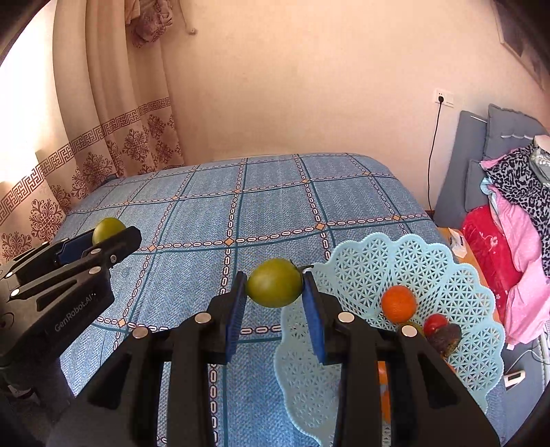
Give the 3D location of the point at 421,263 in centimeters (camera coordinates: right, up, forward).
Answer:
(16.2, -4.1, 18.6)

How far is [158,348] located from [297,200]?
0.307 meters

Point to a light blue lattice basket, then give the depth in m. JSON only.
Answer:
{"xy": [447, 275], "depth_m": 0.166}

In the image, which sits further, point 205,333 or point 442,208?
point 442,208

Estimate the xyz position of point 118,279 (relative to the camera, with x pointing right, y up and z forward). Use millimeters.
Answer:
(-227, -80, 244)

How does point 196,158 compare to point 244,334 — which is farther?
point 196,158

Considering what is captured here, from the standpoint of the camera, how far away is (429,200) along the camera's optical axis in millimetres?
1236

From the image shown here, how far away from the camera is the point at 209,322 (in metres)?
0.074

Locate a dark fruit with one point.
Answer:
(445, 339)

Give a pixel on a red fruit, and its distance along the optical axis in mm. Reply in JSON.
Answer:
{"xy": [435, 322], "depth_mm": 144}

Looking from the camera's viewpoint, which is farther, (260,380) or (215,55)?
(215,55)

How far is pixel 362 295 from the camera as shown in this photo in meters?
0.194

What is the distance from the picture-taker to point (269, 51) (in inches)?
29.62

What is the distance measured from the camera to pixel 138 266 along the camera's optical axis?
264mm

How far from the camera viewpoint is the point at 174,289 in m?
0.236

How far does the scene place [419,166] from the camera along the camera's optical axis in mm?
1085

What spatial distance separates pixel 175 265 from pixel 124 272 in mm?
90

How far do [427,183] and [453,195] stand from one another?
0.709 ft

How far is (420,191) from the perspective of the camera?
3.936 feet

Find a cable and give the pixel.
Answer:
[438, 119]

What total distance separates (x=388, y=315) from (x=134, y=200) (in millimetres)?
493
